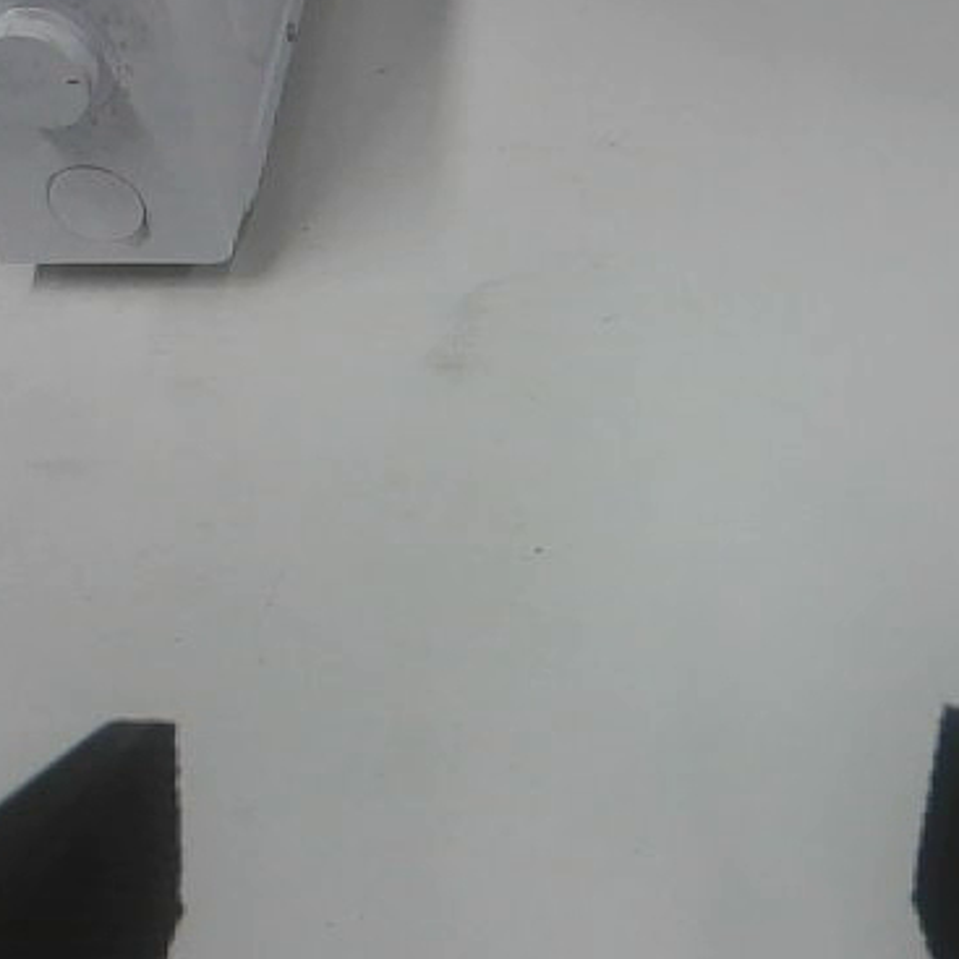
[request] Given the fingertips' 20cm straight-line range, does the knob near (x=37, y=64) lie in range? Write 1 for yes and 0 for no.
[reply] 0
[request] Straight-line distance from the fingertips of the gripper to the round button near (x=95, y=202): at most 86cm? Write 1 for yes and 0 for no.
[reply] 1
